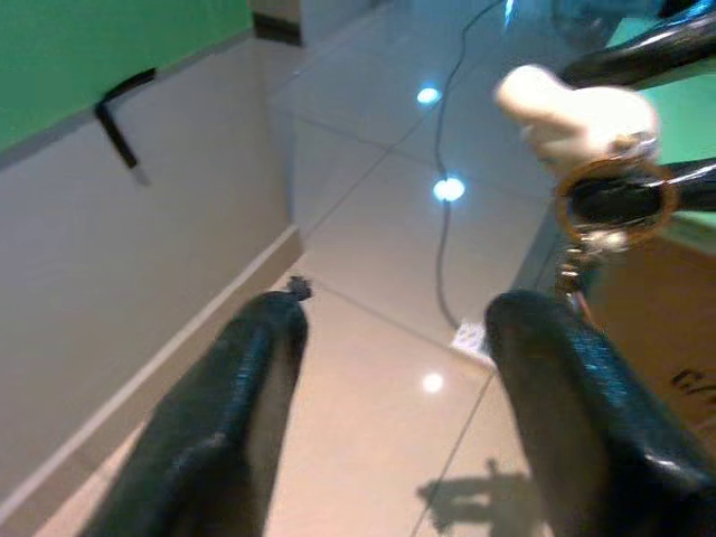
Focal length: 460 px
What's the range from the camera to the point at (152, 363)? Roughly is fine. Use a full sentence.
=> The estimated depth of the point at (152, 363) from the camera is 0.82 meters.
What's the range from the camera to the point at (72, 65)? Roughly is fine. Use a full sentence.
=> The estimated depth of the point at (72, 65) from the camera is 0.49 meters.
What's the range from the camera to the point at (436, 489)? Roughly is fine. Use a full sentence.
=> The estimated depth of the point at (436, 489) from the camera is 0.79 meters.
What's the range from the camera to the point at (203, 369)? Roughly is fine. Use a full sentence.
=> The estimated depth of the point at (203, 369) from the camera is 0.07 meters.
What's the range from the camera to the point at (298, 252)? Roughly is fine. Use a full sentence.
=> The estimated depth of the point at (298, 252) from the camera is 1.06 meters.
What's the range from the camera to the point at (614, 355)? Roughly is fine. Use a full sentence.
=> The estimated depth of the point at (614, 355) from the camera is 0.07 meters.
